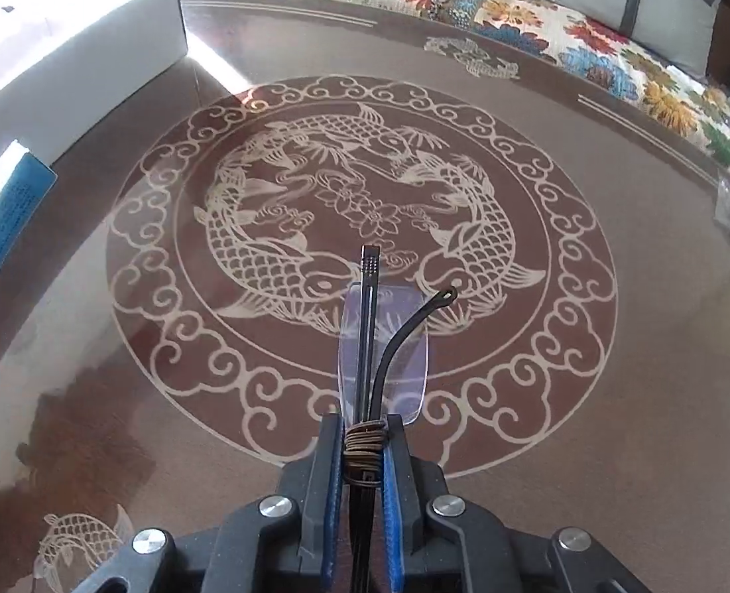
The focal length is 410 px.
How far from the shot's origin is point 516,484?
0.177 m

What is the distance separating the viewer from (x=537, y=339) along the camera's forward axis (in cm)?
21.8

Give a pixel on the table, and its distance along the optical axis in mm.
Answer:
[650,464], 182 mm

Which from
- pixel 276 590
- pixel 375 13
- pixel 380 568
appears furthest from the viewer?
pixel 375 13

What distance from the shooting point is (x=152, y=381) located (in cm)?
19.1

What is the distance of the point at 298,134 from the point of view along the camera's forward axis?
0.957 ft

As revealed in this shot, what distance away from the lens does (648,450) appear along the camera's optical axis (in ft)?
0.610

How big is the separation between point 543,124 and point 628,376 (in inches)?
9.43

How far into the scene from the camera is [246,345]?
0.205 meters

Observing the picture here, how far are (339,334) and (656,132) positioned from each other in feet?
1.455

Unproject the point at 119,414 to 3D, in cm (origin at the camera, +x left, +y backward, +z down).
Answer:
(12.9, -18.0, 6.0)

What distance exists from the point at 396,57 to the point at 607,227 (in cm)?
26.3

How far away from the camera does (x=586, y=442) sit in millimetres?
188

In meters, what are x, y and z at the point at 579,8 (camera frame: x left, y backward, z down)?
(-0.554, -0.754, -0.758)

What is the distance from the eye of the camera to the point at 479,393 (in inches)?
7.87

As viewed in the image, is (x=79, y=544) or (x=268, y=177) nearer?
(x=79, y=544)

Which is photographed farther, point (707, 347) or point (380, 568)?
point (707, 347)

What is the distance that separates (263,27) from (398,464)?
0.496m
